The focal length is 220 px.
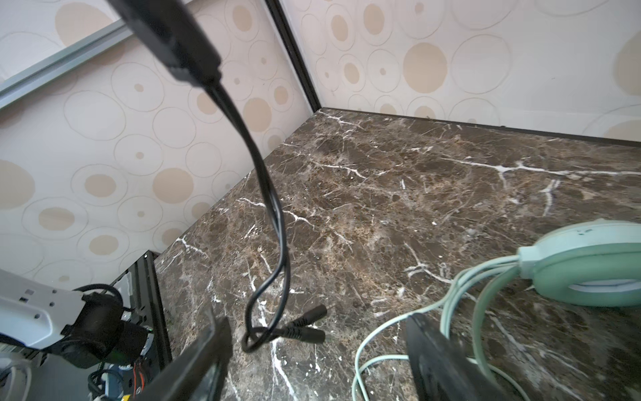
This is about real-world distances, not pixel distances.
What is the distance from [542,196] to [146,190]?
2.865 feet

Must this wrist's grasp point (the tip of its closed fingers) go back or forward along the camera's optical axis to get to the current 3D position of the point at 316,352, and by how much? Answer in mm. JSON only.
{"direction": "forward", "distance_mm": 225}

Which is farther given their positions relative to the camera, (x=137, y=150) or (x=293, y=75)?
(x=293, y=75)

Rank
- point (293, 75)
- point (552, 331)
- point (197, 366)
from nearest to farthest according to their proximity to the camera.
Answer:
point (197, 366) → point (552, 331) → point (293, 75)

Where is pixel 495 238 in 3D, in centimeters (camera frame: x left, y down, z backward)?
(-24.9, 5.4, -31.9)

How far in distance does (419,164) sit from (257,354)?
0.437 meters

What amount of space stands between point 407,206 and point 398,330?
19.7cm

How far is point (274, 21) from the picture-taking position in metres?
0.702

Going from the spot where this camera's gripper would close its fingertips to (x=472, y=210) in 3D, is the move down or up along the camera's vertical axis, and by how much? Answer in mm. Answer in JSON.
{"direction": "up", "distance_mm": 32}

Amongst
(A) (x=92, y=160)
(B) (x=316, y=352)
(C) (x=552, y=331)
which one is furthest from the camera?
(A) (x=92, y=160)

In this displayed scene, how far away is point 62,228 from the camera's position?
1.802ft

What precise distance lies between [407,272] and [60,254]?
813 mm

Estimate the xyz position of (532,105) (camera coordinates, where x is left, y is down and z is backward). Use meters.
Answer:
(-0.392, -0.160, -0.414)

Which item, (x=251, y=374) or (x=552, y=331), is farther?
(x=251, y=374)

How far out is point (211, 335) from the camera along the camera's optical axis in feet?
0.261

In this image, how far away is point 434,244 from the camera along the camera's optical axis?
0.349 meters

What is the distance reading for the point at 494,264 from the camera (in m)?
0.254

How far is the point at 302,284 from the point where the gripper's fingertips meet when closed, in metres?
0.319

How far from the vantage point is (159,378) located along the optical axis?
0.062 meters

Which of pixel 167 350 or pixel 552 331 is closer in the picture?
pixel 552 331

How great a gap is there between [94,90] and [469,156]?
2.688 ft

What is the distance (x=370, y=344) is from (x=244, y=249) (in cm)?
33.0

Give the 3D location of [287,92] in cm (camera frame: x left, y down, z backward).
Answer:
(11.8, -35.6, -81.3)

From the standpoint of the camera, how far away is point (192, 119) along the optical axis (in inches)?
25.67

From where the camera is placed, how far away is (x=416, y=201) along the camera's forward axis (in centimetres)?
41.0

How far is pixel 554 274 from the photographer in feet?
0.710

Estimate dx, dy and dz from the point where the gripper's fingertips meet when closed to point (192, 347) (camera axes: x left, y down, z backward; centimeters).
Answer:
(4.1, -0.4, 2.1)
